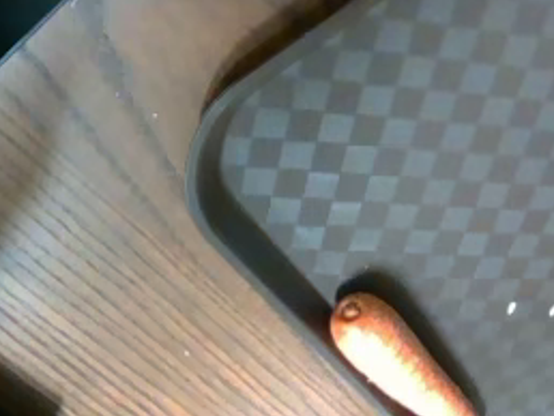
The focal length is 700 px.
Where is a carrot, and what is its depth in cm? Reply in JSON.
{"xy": [381, 346], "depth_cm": 28.7}
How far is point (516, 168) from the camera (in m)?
0.28
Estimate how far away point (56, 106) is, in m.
0.24
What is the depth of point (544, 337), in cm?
34.1
